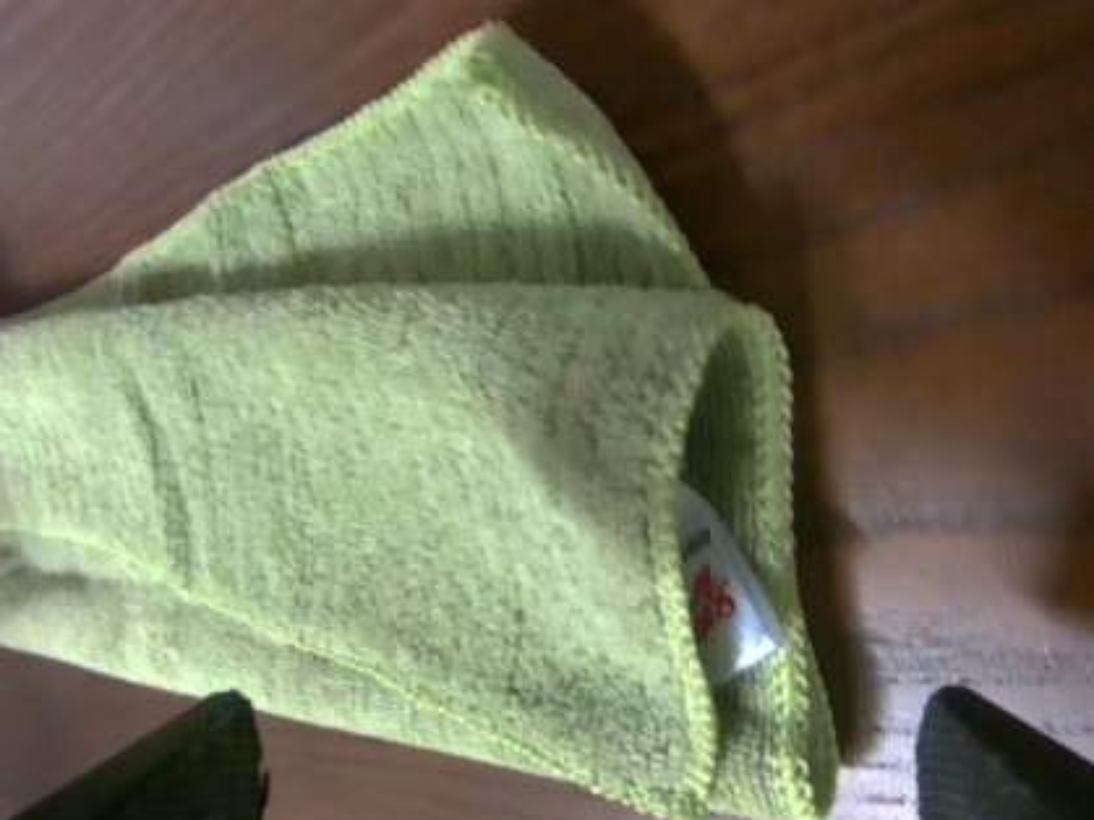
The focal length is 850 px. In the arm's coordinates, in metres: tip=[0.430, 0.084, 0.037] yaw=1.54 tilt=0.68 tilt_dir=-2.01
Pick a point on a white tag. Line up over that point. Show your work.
White tag: pixel (732, 617)
Where the gripper would land: (707, 665)
Gap right in the picture ≈ 0.001 m
Gap up in the picture ≈ 0.005 m
Picture right, in the arm's axes = (cos(yaw), sin(yaw)) = (cos(1.54), sin(1.54)) = (0.031, 1.000)
Picture up, in the arm's axes = (-sin(yaw), cos(yaw)) = (-1.000, 0.031)
Move = gap right * picture right + gap up * picture up = 0.001 * (0.031, 1.000) + 0.005 * (-1.000, 0.031) = (-0.005, 0.001) m
New position = tip + move = (0.430, 0.084) + (-0.005, 0.001) = (0.425, 0.085) m
Length of the move = sqrt((-0.005)^2 + 0.001^2) = 0.005 m
Lined up already (within 0.02 m)? 0.005 < 0.02, so yes
